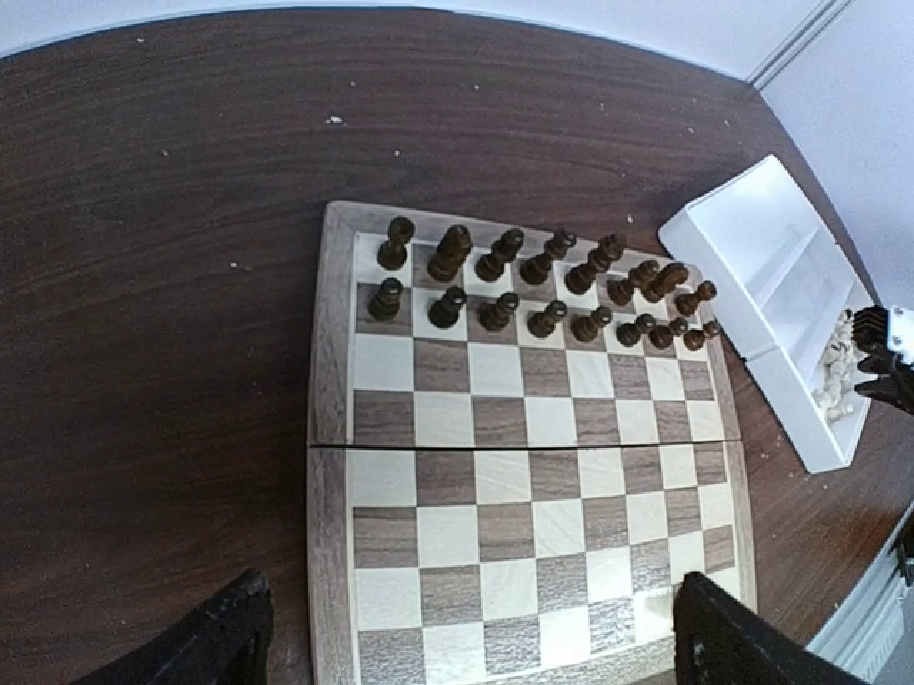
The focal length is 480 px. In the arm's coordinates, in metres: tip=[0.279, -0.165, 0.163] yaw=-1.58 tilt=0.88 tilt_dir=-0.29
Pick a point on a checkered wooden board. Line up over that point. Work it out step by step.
Checkered wooden board: at (467, 386)
Where the gripper would land: (384, 574)
Offset right in the image ≈ 0.038 m
Offset up in the image ≈ 0.097 m
Image right, in the arm's axes = (cos(yaw), sin(yaw)) = (cos(-1.58), sin(-1.58)) = (-0.009, -1.000)
Image up, in the arm's axes = (-sin(yaw), cos(yaw)) = (1.000, -0.009)
Move = offset right × image right + offset up × image up = 0.038 × (-0.009, -1.000) + 0.097 × (1.000, -0.009) = (0.097, -0.039) m
Target = tip + move = (0.279, -0.165) + (0.097, -0.039) = (0.376, -0.204) m
Length of the move = √(0.097² + (-0.039)²) = 0.105 m
Lined up before the move (within 0.02 m)? 0.105 ≥ 0.02, so no
